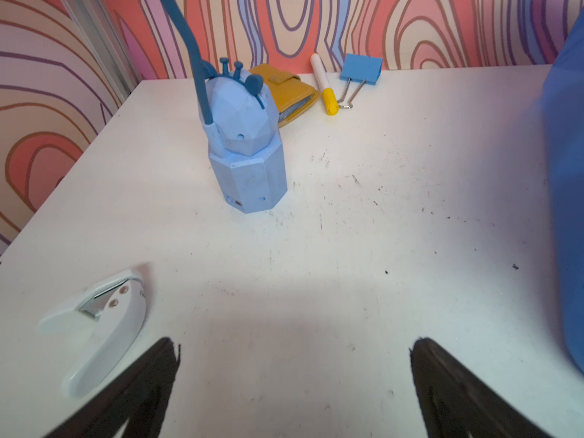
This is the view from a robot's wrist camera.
1. Which way does the white hole punch near (x=101, y=328) slide in the picture if it's pulled toward the yellow cap near (x=330, y=103), right or left?
Right
2. Switching this landscape shot to portrait by rotating it 90 degrees to the right, is the blue binder clip near (x=362, y=69) above or below the white hole punch near (x=101, y=328)?
Below
3. Using a heat-style depth colormap where near is light and far is dark, would the white hole punch near (x=101, y=328) or the blue binder clip near (x=362, y=69) be the lighter patch? Answer the white hole punch near (x=101, y=328) or the blue binder clip near (x=362, y=69).
The white hole punch
4. If the gripper moved a little to the left in this view, would it get closer to the blue binder clip near (x=362, y=69)?
No
